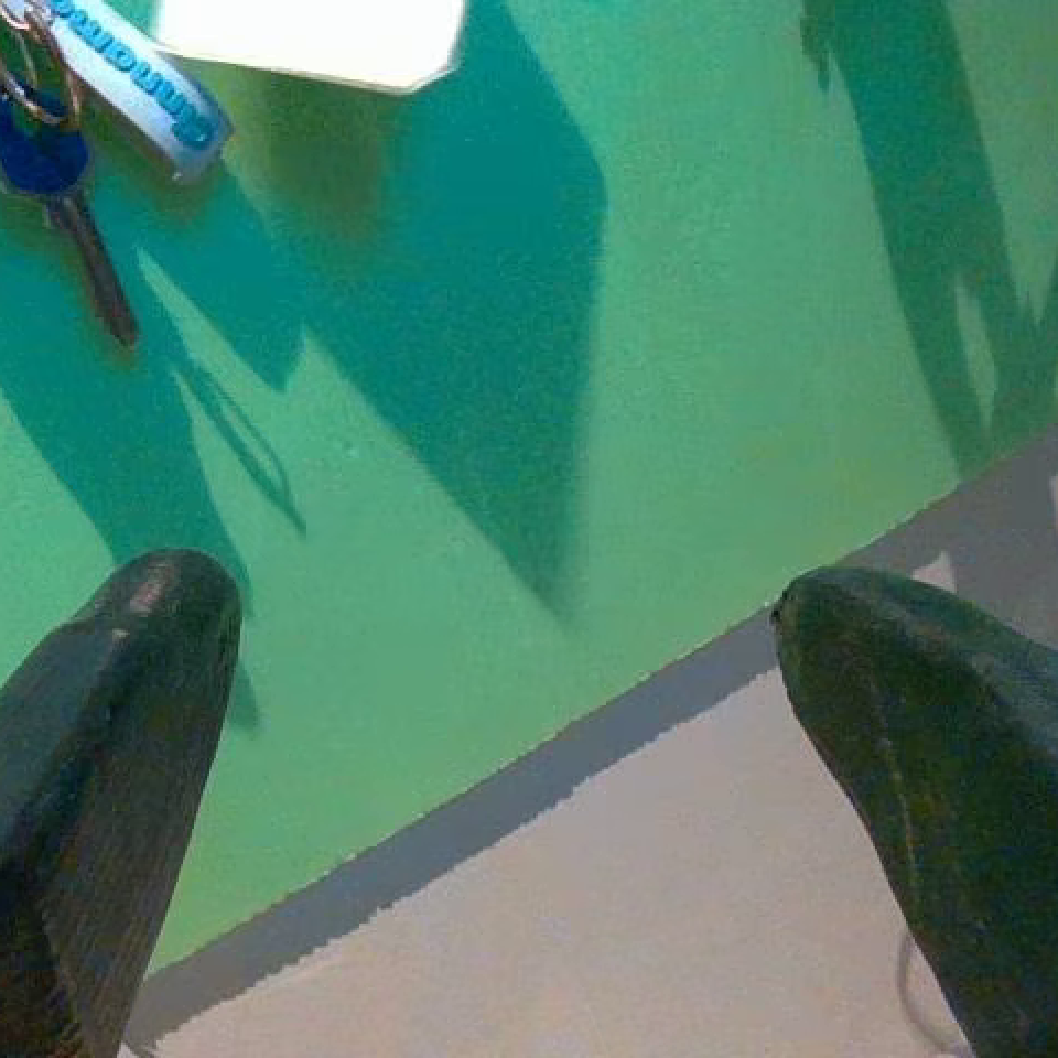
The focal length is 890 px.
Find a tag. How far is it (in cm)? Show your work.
Position in the image: (111, 56)
Edges: (105, 100), (157, 49)
Span in pixels = sqrt((157 - 105)**2 + (100 - 49)**2) = 73 px
Physical span ~ 1.3 cm
Distance from the camera = focal length * physical span / span in pixels = 890 * 1.3 / 73 = 15.8 cm
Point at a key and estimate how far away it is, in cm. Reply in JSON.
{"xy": [38, 159], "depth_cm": 15.5}
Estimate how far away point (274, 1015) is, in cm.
31.2
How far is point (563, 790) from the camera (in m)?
0.34
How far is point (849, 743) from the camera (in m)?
0.09
